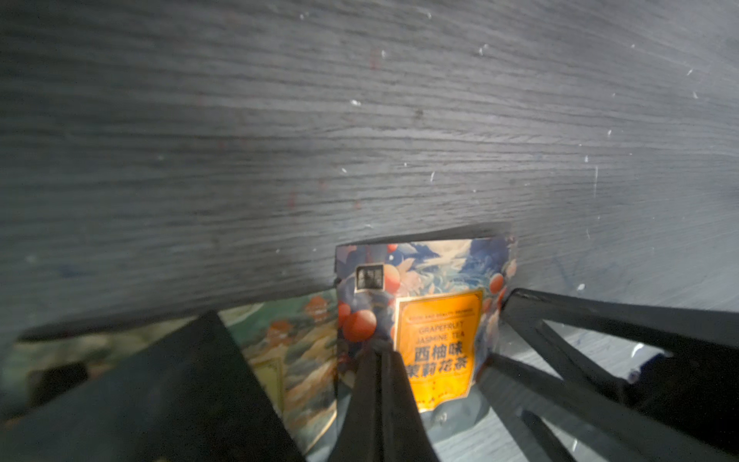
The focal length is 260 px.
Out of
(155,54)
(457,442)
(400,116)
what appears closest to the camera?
(155,54)

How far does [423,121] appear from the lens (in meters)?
0.088

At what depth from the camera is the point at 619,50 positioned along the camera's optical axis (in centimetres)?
12.4

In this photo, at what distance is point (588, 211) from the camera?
0.448ft

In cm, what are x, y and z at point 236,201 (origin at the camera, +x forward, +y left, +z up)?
(6.9, 3.7, 0.6)

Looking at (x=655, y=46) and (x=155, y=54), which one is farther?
(x=655, y=46)

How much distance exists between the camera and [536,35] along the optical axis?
0.101 meters

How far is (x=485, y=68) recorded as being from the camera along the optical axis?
9.4cm

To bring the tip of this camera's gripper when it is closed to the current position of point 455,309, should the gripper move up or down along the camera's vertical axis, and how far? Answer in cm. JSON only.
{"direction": "up", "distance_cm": 2.0}

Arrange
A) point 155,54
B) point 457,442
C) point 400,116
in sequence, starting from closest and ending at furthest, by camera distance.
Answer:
1. point 155,54
2. point 400,116
3. point 457,442

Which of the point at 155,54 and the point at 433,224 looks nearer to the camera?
the point at 155,54

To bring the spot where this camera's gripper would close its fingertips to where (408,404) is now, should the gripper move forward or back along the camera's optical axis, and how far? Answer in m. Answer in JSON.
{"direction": "back", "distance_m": 0.032}

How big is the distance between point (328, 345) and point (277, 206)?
4.6 centimetres

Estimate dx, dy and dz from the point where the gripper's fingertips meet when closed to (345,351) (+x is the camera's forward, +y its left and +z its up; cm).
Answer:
(-0.7, 1.0, 1.0)

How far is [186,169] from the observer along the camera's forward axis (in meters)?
0.064

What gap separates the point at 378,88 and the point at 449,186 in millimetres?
41

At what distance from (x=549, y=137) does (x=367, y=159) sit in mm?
87

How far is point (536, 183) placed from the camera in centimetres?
11.6

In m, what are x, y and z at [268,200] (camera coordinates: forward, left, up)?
(0.073, 0.030, 0.006)

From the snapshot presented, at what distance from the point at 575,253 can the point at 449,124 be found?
4.14 inches

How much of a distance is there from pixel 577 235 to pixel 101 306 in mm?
187

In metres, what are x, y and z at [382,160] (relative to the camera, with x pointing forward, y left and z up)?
(0.084, -0.003, 0.019)

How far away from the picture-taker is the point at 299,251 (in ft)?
0.258

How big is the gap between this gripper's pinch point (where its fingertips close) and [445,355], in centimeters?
2.7

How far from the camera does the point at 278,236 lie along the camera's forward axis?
7.5 centimetres

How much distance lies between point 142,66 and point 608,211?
0.204m

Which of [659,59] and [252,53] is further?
[659,59]
